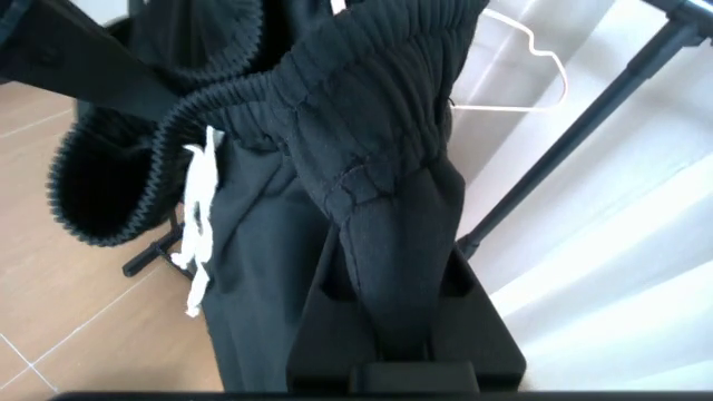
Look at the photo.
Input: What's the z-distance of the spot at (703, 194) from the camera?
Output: 56 cm
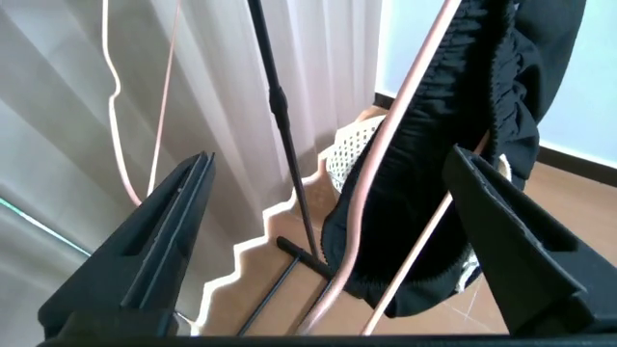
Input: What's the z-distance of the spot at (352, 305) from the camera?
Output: 114 cm
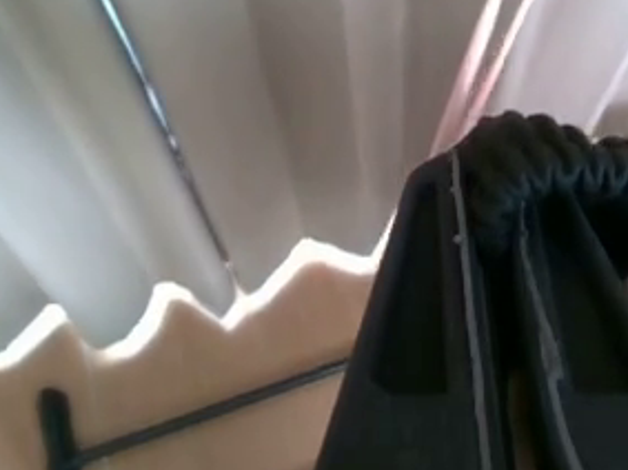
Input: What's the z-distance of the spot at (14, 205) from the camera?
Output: 88 cm
